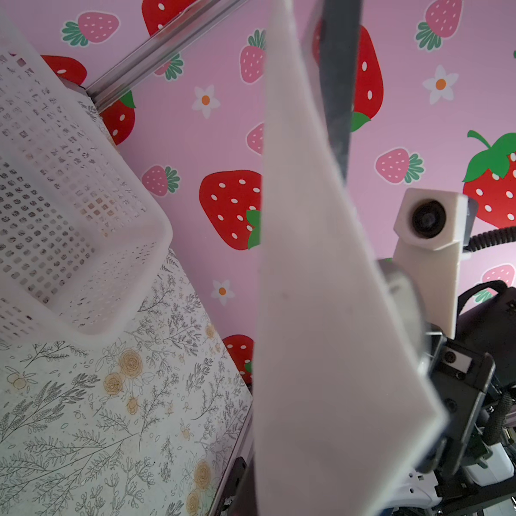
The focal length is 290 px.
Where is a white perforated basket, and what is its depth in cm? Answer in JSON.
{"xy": [35, 230], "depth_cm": 37.1}
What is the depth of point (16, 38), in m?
0.334
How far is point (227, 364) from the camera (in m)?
0.649
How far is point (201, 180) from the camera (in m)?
0.654
